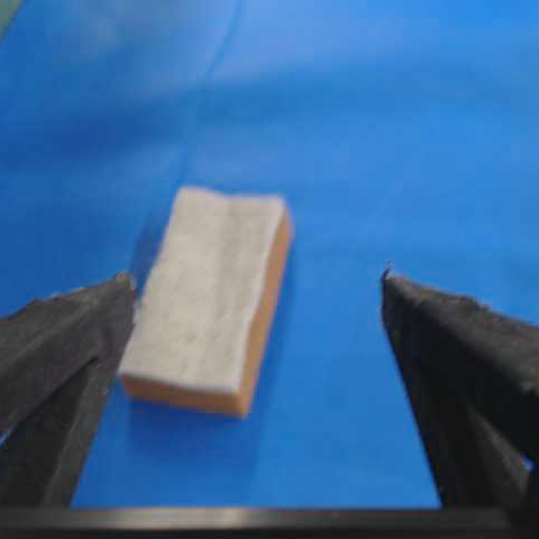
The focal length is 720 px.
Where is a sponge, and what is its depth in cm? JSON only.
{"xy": [206, 309], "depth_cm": 30.7}
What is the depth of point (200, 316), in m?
0.306
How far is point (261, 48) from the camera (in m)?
0.448
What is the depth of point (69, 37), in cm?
47.0
